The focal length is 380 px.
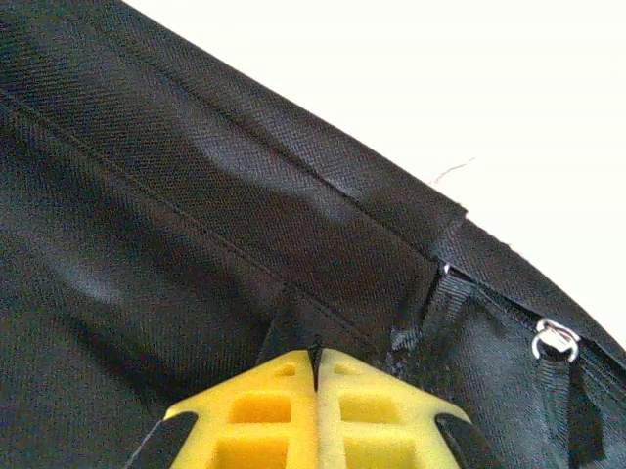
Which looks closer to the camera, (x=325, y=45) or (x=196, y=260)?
(x=196, y=260)

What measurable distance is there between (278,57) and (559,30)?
0.482 feet

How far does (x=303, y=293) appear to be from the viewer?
0.478ft

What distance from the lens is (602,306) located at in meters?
0.185

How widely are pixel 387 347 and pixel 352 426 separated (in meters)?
0.084

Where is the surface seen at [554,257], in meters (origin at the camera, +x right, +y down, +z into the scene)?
(0.121, 0.012, 0.188)

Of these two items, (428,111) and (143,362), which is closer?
(143,362)

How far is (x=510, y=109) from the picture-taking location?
194 mm

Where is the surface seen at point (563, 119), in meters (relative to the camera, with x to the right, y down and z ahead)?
(0.129, -0.058, 0.193)

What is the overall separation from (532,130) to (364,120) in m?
0.085

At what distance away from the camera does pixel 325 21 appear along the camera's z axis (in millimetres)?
204

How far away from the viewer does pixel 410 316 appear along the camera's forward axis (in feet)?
0.451

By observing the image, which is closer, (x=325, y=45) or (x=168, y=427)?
(x=168, y=427)

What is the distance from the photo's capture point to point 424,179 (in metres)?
0.195

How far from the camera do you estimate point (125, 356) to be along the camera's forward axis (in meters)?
0.150

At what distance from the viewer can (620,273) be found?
18.6 cm

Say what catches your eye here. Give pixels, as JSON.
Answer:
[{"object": "metal ring", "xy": [554, 341]}]

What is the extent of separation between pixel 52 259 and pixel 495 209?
20.2 centimetres
